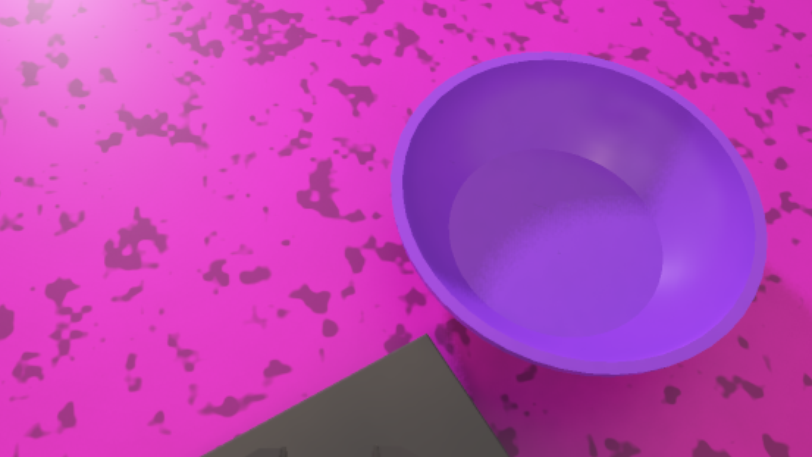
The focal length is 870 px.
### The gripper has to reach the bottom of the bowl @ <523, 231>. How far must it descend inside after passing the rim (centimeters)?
3 cm

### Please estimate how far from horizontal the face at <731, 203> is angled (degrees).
65°

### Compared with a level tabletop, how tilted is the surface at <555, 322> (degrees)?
0°

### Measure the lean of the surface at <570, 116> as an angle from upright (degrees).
41°

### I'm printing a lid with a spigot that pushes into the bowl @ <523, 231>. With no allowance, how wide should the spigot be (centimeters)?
11 cm

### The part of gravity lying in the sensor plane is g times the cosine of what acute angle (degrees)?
59°

